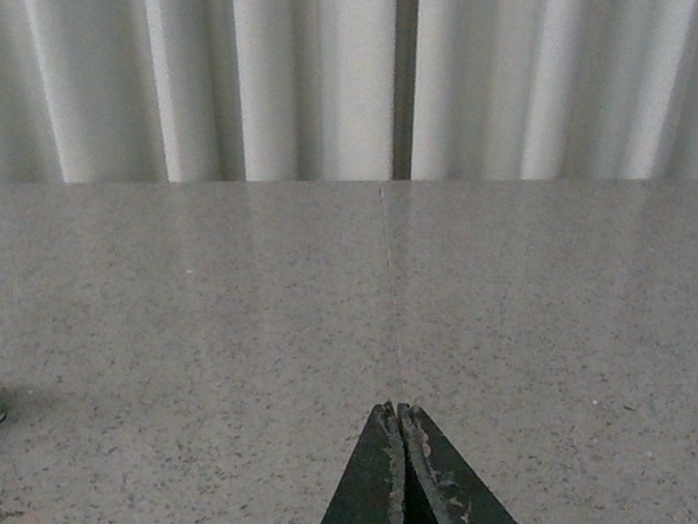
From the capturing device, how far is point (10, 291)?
0.460m

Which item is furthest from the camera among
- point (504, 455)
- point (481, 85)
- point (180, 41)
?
point (481, 85)

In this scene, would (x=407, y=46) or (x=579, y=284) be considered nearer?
(x=579, y=284)

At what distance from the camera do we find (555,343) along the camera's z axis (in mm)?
411

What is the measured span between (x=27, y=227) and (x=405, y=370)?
15.37 inches

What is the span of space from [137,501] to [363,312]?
0.202 m

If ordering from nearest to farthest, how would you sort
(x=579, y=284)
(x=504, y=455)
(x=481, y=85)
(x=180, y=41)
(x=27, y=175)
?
(x=504, y=455) → (x=579, y=284) → (x=180, y=41) → (x=481, y=85) → (x=27, y=175)

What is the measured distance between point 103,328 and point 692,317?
0.405m

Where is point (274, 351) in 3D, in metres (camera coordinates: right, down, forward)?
(-0.048, 0.058, 0.398)

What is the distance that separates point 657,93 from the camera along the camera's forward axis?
0.653m

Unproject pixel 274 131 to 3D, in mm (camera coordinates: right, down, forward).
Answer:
(-79, -139, 670)

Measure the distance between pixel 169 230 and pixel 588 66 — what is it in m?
0.451

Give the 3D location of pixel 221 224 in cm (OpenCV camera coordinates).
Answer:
(-11.8, -3.4, 57.5)

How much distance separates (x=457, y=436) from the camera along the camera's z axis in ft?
1.094

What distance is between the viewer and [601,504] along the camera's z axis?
0.295 m

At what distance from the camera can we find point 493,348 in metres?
0.404

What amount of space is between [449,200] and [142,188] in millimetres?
320

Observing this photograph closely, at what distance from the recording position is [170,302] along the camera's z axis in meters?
0.447

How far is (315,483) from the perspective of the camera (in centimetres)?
30.2

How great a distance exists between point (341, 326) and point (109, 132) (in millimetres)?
411

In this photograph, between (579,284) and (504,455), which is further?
(579,284)

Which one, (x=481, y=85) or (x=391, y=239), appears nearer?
(x=391, y=239)

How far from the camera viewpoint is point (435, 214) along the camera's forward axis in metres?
0.596
